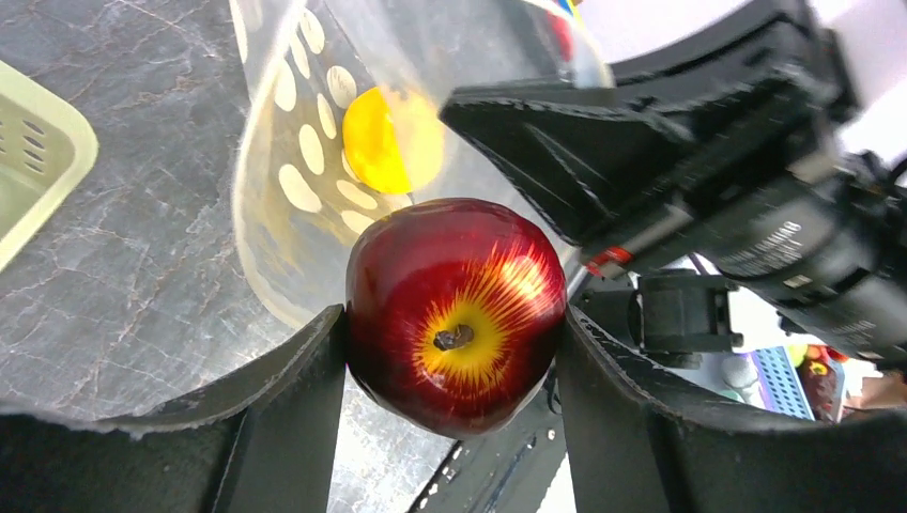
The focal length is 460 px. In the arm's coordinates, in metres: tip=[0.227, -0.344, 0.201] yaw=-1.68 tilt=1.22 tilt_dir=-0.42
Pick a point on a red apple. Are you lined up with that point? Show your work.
Red apple: at (458, 293)
Going straight down, the gripper lands at: (455, 315)
Error right in the picture ~ -0.021 m
Error up in the picture ~ 0.002 m
Picture right, in the arm's axes = (cos(yaw), sin(yaw)) = (cos(-1.68), sin(-1.68)) = (-0.109, -0.994)
Picture up, in the arm's axes = (-sin(yaw), cos(yaw)) = (0.994, -0.109)
Move = error right * picture right + error up * picture up = -0.021 * (-0.109, -0.994) + 0.002 * (0.994, -0.109) = (0.004, 0.021) m
Target = tip + move = (0.227, -0.344) + (0.004, 0.021) = (0.231, -0.323) m
Distance to move = sqrt(0.004**2 + 0.021**2) = 0.021 m
Lined up (within 0.02 m)? 0.021 >= 0.02, so no
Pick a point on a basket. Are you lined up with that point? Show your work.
Basket: at (48, 141)
Going straight down, the gripper lands at: (455, 315)
Error right in the picture ~ -0.113 m
Error up in the picture ~ 0.072 m
Picture right, in the arm's axes = (cos(yaw), sin(yaw)) = (cos(-1.68), sin(-1.68)) = (-0.109, -0.994)
Picture up, in the arm's axes = (-sin(yaw), cos(yaw)) = (0.994, -0.109)
Move = error right * picture right + error up * picture up = -0.113 * (-0.109, -0.994) + 0.072 * (0.994, -0.109) = (0.084, 0.104) m
Target = tip + move = (0.227, -0.344) + (0.084, 0.104) = (0.311, -0.240) m
Distance to move = sqrt(0.084**2 + 0.104**2) = 0.134 m
Lined up (within 0.02 m)? 0.134 >= 0.02, so no
